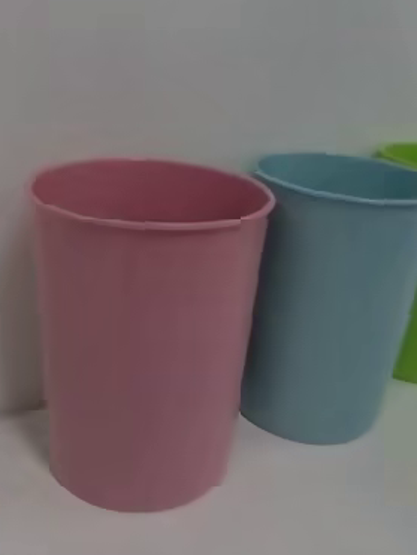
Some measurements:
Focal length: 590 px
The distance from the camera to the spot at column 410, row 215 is 434 millimeters.
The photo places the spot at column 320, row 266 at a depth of 451 millimeters.
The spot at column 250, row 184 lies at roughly 441 millimeters from the camera.
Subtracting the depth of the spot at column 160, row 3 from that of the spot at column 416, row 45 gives 147 millimeters.
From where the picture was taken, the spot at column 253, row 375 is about 522 millimeters away.
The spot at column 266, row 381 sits 513 millimeters from the camera.
